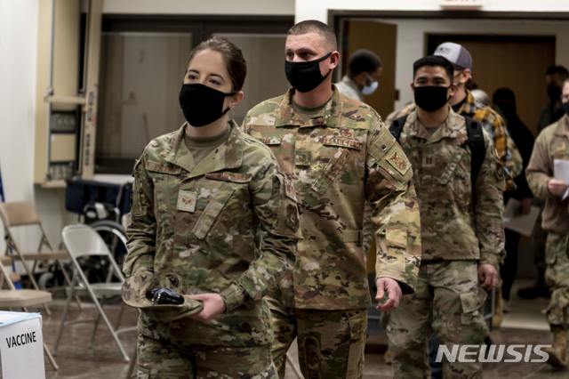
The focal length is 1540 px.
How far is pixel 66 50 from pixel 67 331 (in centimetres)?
478

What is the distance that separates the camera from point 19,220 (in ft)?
46.0

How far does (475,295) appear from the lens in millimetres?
7370

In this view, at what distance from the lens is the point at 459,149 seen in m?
7.51

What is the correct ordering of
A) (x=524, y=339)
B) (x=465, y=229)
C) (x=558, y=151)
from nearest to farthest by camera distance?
(x=465, y=229)
(x=558, y=151)
(x=524, y=339)

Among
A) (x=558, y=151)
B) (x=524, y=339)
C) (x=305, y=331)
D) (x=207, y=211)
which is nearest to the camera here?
(x=207, y=211)

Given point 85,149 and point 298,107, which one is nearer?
point 298,107

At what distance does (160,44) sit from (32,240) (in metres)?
2.95

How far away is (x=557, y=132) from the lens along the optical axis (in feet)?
35.3

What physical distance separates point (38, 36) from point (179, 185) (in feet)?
39.7

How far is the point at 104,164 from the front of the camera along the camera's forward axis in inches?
707

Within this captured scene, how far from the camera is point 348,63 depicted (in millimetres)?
12205

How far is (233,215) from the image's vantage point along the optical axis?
4572 mm

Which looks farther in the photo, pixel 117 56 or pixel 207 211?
pixel 117 56

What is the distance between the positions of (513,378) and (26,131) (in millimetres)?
7318

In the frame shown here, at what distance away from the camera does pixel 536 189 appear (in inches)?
421

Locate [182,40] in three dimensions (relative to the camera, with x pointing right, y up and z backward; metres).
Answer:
(-1.16, 1.70, -17.59)

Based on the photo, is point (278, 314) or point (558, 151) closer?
point (278, 314)

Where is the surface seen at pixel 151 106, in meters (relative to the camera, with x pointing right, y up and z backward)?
(-1.54, 0.96, -17.81)

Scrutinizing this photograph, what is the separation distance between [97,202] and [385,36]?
340 cm

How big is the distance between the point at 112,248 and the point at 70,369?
14.7 feet

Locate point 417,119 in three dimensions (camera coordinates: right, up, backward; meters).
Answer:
(0.67, 0.35, -7.74)

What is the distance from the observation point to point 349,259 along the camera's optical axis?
601cm
